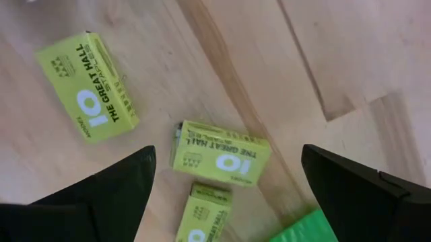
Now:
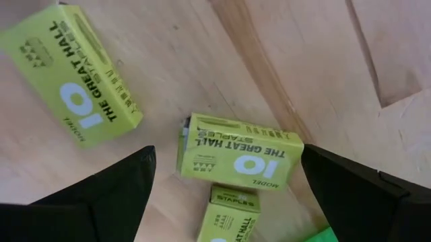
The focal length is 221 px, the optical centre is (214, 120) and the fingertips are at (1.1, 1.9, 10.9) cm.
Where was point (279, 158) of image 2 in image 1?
[251, 158]
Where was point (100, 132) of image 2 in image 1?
[104, 130]
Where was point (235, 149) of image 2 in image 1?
[217, 149]
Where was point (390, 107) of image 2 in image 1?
[334, 122]
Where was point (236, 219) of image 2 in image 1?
[211, 211]
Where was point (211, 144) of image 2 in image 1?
[198, 144]
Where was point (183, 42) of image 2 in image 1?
[175, 64]
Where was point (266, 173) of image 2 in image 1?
[241, 171]
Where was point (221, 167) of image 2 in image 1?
[206, 163]
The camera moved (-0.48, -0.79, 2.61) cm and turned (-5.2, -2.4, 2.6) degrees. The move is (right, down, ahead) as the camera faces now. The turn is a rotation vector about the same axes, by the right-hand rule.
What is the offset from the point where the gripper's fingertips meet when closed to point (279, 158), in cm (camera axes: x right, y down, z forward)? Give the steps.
Same point in image 1: (251, 158)
Lens distortion: small
With the camera's turn undone = (251, 158) rotated by (5.2, 2.4, -2.6) degrees = (261, 136)
Parallax in y = 136 - 158 = -22 px
Pixels from centre = 136 - 120 = 16 px
Depth = (focal length · move down - pixels from centre · move ahead) / parallax = (221 · (-0.79) - 16 · 2.61) / (-22) = (-174.59 - 41.76) / (-22) = -216.35 / (-22) = 9.8 cm
Right of the camera = (x - centre x) · depth / focal length = (279 - 214) · 9.8 / 221 = 2.9 cm
Down from the camera = (y - centre y) · depth / focal length = (158 - 120) · 9.8 / 221 = 1.7 cm
Offset = (right, down, depth) - fingertips = (2.9, 1.7, 9.8) - (1.1, 1.9, 10.9) = (1.8, -0.2, -1.1) cm
Would the fingertips close on that exact spot? yes
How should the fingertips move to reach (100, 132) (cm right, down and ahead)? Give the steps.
Same point in image 1: (104, 130)
Lens distortion: small
With the camera's turn undone = (104, 130) rotated by (5.2, 2.4, -2.6) degrees = (116, 115)
Parallax in y = 115 - 132 = -17 px
Pixels from centre = 115 - 120 = -5 px
Depth = (focal length · move down - pixels from centre · move ahead) / parallax = (221 · (-0.79) - (-5) · 2.61) / (-17) = (-174.59 - (-13.05)) / (-17) = -161.54 / (-17) = 9.5 cm
Right of the camera = (x - centre x) · depth / focal length = (100 - 214) · 9.5 / 221 = -4.9 cm
Down from the camera = (y - centre y) · depth / focal length = (132 - 120) · 9.5 / 221 = 0.5 cm
Offset = (right, down, depth) - fingertips = (-4.9, 0.5, 9.5) - (1.1, 1.9, 10.9) = (-6.0, -1.4, -1.4) cm
Would the fingertips close on that exact spot? no
